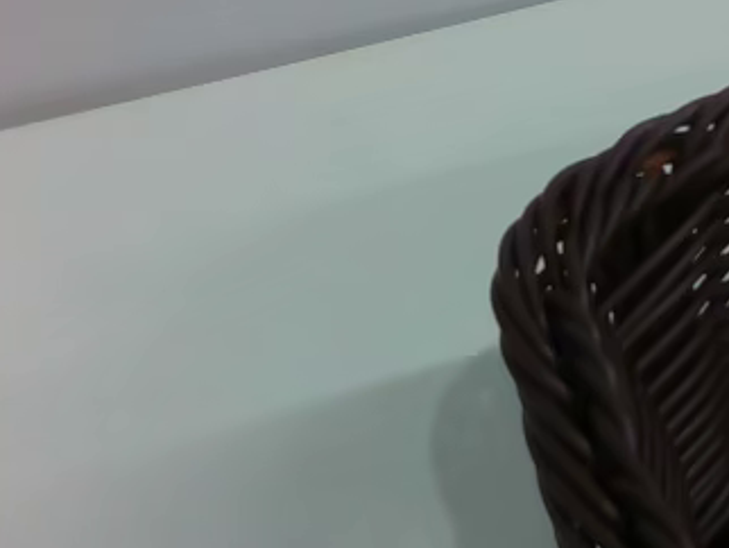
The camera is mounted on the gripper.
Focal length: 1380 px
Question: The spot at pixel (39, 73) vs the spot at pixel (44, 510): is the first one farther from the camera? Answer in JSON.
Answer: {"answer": true}

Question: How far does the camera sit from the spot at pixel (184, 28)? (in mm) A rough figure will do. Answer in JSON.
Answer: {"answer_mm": 445}

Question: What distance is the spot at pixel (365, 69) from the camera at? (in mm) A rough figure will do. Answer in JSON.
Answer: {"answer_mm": 460}

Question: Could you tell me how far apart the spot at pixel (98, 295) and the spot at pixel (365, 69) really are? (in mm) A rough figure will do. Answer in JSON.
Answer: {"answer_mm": 121}

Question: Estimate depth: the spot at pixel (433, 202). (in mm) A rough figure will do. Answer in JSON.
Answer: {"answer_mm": 416}

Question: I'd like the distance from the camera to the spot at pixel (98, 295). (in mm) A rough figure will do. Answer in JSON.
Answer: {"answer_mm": 401}

